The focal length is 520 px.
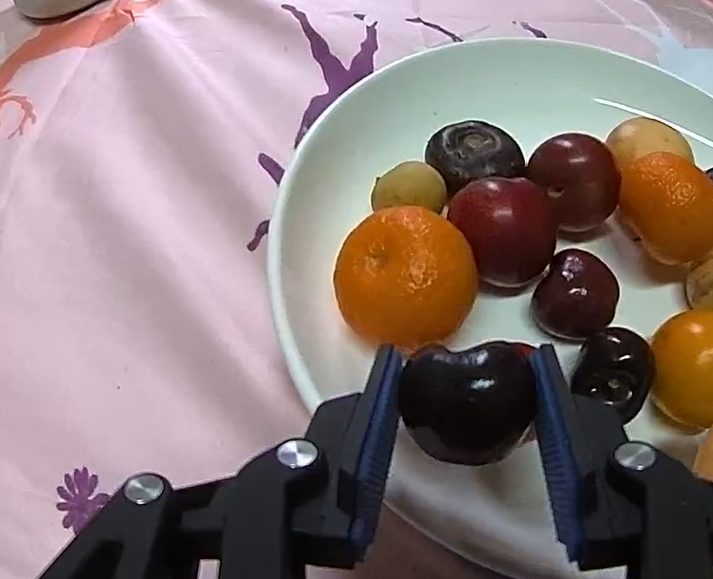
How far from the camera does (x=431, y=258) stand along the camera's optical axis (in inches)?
6.03

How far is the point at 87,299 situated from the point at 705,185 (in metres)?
0.25

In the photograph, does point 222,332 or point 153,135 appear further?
point 153,135

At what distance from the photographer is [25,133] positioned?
26.1 centimetres

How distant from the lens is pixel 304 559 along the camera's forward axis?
0.246 ft

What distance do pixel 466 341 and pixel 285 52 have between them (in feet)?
0.69

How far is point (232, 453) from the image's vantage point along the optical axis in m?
0.17

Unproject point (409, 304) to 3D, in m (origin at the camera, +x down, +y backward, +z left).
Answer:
(0.004, -0.153, -0.016)

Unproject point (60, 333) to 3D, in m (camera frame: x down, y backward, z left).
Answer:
(0.022, -0.194, 0.127)

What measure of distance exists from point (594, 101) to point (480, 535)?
0.722 ft

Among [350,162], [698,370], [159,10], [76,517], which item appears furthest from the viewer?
[159,10]

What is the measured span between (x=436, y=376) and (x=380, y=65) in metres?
0.22

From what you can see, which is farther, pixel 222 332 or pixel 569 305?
pixel 222 332

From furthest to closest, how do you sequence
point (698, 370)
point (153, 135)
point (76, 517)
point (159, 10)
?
point (159, 10)
point (153, 135)
point (76, 517)
point (698, 370)

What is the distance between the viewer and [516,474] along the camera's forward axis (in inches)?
6.03

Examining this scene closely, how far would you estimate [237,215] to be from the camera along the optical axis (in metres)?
0.22

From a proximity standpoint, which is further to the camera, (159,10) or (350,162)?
(159,10)

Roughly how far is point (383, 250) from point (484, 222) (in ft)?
0.13

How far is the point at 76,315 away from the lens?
19.9cm

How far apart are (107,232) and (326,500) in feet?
0.62

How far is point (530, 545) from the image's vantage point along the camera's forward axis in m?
0.13

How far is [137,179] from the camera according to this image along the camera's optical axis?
0.24 meters

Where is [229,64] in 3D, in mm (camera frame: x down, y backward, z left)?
(-131, -284, 81)
